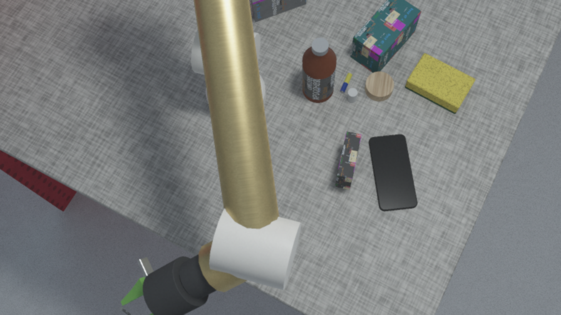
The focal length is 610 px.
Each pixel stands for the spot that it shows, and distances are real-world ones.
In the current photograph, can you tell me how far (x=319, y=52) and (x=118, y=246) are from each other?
1.309 m

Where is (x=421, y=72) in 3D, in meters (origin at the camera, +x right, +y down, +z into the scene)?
(0.281, -0.170, 1.205)

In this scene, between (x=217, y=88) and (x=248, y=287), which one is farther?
(x=248, y=287)

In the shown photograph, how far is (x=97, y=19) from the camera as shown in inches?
51.67

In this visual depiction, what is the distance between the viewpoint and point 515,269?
2.027 meters

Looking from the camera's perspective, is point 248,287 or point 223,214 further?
point 248,287

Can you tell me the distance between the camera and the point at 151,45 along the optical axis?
1286 mm

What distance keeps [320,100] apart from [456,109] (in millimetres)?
267

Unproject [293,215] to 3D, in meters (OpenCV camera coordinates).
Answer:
(0.024, 0.111, 1.149)

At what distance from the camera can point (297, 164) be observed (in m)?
1.184

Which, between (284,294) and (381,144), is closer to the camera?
(284,294)

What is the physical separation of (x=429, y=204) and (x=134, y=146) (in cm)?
58.5

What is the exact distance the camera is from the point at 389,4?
47.49 inches

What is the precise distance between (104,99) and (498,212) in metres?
1.435

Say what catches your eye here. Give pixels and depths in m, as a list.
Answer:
- cap (352, 95): 1.195 m
- cylinder (379, 86): 1.209 m
- box (348, 160): 1.107 m
- phone (392, 172): 1.162 m

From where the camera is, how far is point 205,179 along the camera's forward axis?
118.0 cm

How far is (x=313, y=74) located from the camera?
3.656 feet

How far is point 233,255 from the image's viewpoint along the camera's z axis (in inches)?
29.69
